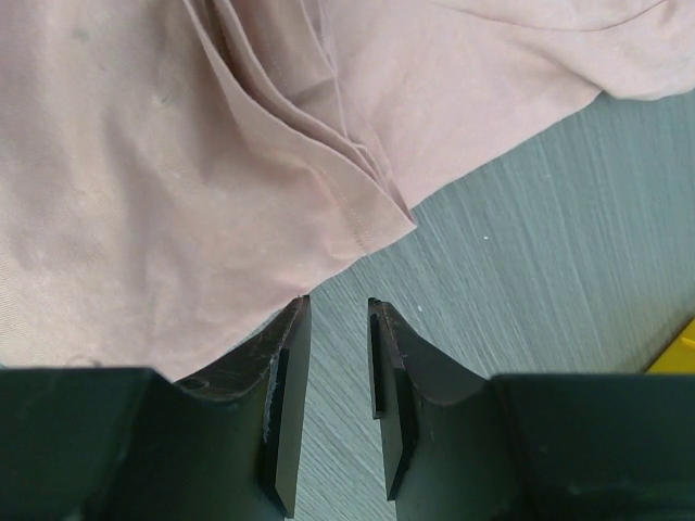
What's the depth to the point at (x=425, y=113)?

Around 8.5 in.

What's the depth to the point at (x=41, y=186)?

Around 5.6 in.

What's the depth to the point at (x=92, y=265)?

Around 6.1 in.

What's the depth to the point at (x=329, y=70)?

Around 6.5 in.

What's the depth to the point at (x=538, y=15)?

Around 8.8 in.

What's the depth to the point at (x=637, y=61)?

Around 10.0 in.

